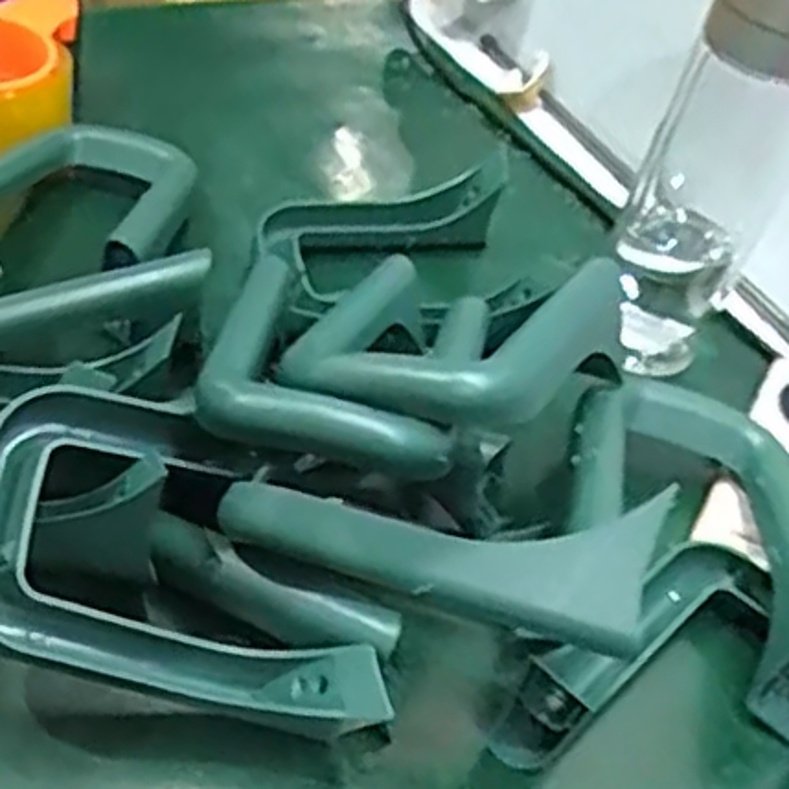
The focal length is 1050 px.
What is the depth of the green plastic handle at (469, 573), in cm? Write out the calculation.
Opposite edges: (217, 510), (666, 522)
Physical size ~ 16.0 cm
Size in pixels = sqrt((666 - 217)**2 + (522 - 510)**2) = 449 px
Depth = focal length * physical size / size in pixels = 1050 * 16.0 / 449 = 37.4 cm
